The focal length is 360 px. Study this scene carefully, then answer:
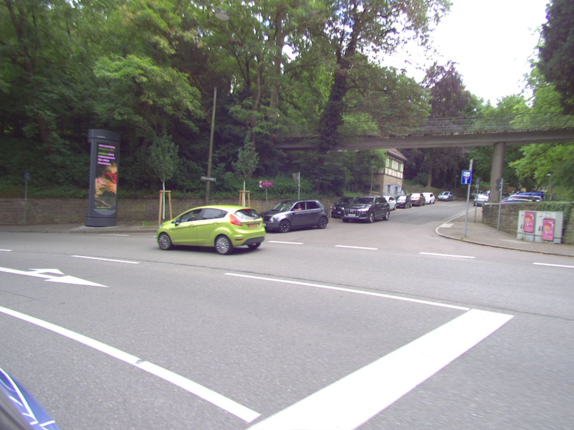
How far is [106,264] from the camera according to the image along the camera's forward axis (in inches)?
382

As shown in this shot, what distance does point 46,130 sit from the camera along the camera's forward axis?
22.5m

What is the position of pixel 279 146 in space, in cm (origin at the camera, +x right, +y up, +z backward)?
(-64, 619, -3332)

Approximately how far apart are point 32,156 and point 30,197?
2.94 meters

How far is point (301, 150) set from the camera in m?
34.1

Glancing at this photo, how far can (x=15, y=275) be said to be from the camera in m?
8.57

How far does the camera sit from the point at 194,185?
81.0 ft

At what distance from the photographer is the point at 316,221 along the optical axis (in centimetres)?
1789

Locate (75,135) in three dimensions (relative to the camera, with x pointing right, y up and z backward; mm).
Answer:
(-14711, 5375, -25645)

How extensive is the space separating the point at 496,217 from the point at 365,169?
18.3 meters

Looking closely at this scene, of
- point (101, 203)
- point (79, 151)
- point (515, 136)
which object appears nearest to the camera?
point (101, 203)

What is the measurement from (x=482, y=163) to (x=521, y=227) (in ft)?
149

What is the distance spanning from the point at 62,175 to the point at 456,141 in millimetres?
29109

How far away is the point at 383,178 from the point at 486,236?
85.3ft

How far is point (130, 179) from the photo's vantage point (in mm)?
23123

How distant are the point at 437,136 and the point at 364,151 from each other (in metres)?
8.74

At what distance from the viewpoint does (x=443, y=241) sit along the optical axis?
1479 cm

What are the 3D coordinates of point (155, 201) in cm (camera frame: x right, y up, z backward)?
(-835, 87, -2334)

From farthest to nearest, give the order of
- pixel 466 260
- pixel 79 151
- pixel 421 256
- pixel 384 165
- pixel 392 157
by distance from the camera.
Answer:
1. pixel 392 157
2. pixel 384 165
3. pixel 79 151
4. pixel 421 256
5. pixel 466 260

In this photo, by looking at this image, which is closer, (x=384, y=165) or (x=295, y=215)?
(x=295, y=215)

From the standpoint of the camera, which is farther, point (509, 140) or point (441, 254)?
point (509, 140)

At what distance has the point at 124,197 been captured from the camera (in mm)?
22850

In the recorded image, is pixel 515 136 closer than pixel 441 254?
No
